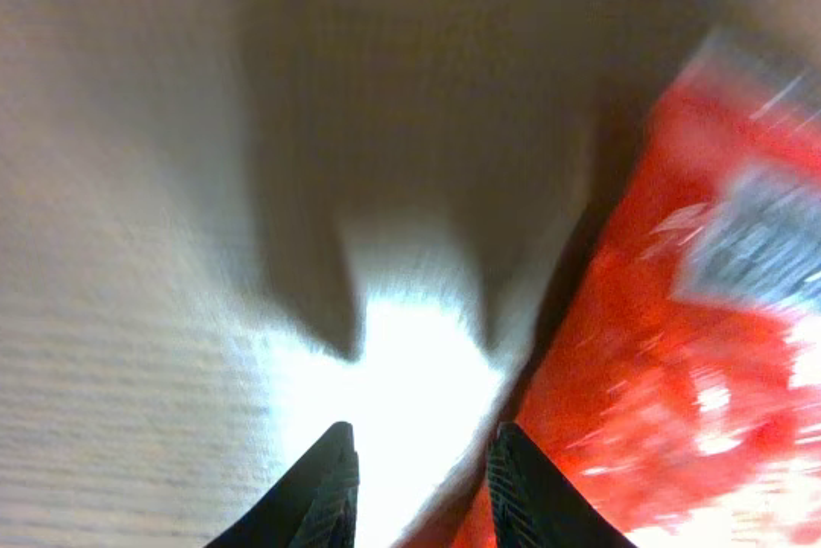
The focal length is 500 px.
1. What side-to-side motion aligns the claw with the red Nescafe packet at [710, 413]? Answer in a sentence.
The side offset from the fingertips to the red Nescafe packet works out to 5.8 centimetres to the right.
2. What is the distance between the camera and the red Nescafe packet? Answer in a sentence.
The z-distance from the camera to the red Nescafe packet is 9.5 centimetres.
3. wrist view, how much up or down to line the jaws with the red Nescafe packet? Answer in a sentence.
From the hand camera's perspective, the red Nescafe packet is offset from the gripper centerline by 0.6 centimetres up.
